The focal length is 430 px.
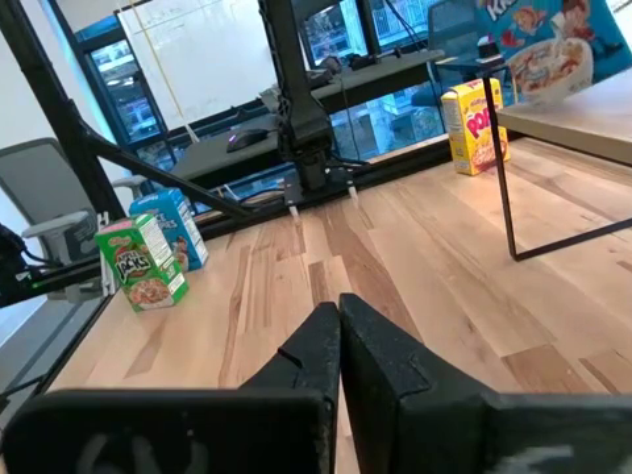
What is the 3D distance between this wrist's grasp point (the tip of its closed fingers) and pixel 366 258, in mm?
413

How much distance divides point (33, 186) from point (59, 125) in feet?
4.54

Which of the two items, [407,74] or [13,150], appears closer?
[407,74]

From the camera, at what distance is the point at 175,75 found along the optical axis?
10.085 feet

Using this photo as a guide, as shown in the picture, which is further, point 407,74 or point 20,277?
point 407,74

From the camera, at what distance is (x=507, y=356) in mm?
317

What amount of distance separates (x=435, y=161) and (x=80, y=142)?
59.9 centimetres

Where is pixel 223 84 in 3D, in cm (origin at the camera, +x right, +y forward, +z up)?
(-68.4, 311.6, 111.9)

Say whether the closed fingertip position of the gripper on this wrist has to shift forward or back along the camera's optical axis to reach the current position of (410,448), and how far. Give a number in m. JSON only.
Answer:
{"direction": "back", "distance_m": 0.054}

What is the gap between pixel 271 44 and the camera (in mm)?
631

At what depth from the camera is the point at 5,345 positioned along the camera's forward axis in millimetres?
2824

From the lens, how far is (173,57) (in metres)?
3.03

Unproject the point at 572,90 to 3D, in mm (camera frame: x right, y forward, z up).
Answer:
(183, 311, 105)

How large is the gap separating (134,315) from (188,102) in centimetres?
289.4

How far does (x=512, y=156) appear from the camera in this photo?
68.2cm

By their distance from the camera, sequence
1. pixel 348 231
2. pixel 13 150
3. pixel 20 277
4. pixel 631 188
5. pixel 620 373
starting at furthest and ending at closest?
1. pixel 13 150
2. pixel 20 277
3. pixel 348 231
4. pixel 631 188
5. pixel 620 373

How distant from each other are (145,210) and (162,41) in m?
2.87

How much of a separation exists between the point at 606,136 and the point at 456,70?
8.722 ft

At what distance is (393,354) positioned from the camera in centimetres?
7.2

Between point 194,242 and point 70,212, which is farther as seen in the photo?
point 70,212

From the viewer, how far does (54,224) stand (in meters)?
1.64

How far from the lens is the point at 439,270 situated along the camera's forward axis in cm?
44.8

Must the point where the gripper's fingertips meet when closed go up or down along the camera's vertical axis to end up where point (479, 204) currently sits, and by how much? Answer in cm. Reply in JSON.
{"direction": "up", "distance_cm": 6.0}

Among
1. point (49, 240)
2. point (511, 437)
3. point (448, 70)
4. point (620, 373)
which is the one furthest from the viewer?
point (448, 70)

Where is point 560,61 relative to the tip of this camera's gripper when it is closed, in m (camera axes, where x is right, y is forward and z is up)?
(0.170, 0.204, 0.145)

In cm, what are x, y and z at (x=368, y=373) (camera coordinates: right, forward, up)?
(0.9, 7.4, -2.4)

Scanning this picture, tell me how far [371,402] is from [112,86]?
12.940 feet
